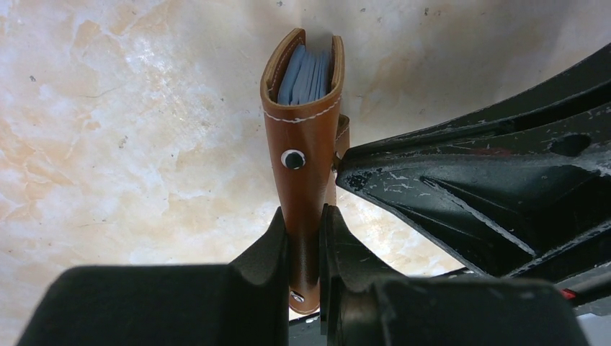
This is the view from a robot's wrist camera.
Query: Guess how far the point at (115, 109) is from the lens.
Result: Approximately 0.152 metres.
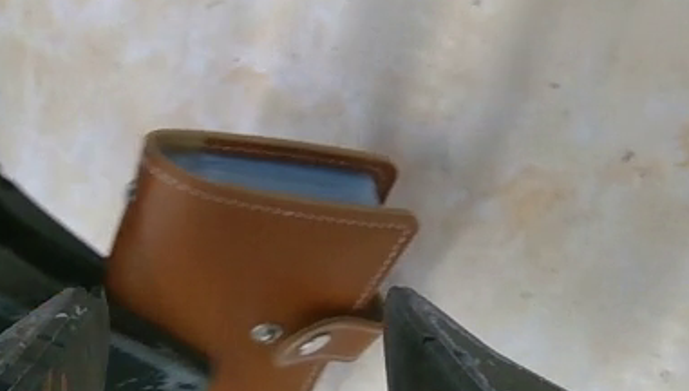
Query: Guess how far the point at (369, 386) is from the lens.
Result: Approximately 0.266 metres.
